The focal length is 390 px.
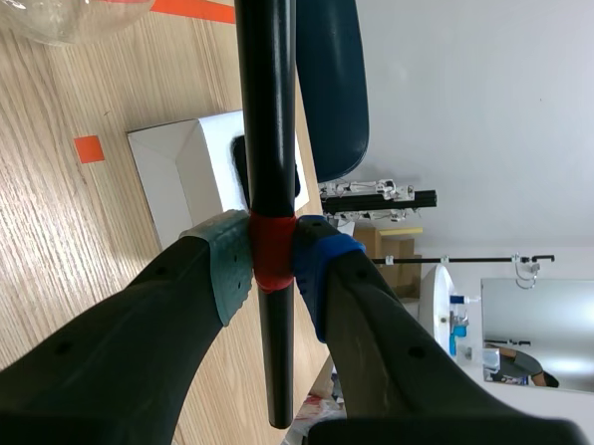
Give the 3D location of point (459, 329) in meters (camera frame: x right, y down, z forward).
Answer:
(1.043, 0.683, 2.461)

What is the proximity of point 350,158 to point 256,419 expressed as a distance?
16.55 inches

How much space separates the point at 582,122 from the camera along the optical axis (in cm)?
145.1

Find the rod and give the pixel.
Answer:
(265, 111)

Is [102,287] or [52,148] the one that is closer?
[52,148]

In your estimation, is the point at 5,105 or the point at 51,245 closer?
the point at 5,105

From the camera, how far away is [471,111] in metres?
1.561

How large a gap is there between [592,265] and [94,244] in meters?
2.419

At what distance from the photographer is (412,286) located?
2.456m

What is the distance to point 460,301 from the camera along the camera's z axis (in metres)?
2.477

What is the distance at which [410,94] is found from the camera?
1586mm

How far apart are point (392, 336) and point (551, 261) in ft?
8.004

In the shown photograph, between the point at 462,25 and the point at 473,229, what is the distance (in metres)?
1.134

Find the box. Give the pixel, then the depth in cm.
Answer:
(178, 170), 31.0 cm

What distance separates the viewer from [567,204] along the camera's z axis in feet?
5.847

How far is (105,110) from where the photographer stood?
0.303 meters

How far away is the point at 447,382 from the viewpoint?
0.191 feet

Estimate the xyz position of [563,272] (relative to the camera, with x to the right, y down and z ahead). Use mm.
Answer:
(1465, 274, 2077)

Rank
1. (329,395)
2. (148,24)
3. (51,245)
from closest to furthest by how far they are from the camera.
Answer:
(51,245)
(148,24)
(329,395)
